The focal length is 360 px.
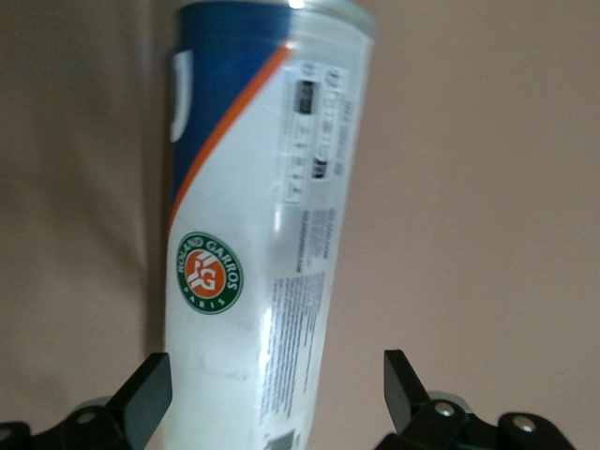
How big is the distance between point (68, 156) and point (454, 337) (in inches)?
10.86

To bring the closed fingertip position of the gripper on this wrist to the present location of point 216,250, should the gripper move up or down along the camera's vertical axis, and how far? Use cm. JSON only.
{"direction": "up", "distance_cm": 5.0}

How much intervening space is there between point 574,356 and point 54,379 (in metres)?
0.411

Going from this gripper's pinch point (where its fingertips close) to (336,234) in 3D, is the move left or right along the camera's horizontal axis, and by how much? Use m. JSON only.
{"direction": "right", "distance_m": 0.027}

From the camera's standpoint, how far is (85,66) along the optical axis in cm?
15.8

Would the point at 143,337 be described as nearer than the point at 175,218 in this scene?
No

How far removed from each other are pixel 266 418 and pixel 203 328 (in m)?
0.053

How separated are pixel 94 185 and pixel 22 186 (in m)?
0.029

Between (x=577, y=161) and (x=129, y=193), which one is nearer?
(x=129, y=193)

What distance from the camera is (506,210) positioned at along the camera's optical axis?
0.840 ft

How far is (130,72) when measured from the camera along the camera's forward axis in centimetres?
16.4

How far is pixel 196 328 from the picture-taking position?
15.7 centimetres

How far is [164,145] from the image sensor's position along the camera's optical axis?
17.7 cm

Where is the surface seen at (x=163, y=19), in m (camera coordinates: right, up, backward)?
(-0.063, 0.094, -0.163)

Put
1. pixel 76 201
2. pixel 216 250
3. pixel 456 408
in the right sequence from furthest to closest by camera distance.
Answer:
1. pixel 76 201
2. pixel 216 250
3. pixel 456 408

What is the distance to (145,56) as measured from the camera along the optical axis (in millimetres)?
164

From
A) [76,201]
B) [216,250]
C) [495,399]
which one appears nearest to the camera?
[216,250]

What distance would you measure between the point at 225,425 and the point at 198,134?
0.128 metres

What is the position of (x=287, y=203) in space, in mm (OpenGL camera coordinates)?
(-6, 9, -147)

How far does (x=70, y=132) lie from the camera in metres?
0.162

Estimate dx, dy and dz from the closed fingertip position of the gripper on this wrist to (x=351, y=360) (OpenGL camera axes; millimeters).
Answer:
(45, -33, -86)

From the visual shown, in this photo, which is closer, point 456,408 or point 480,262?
point 456,408

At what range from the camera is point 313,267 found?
0.536 feet

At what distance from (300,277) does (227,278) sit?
0.103 ft

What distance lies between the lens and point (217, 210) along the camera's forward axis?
14.4cm

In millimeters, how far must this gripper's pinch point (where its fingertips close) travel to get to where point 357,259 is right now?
89

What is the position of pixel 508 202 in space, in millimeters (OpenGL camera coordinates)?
(146, 17, -255)
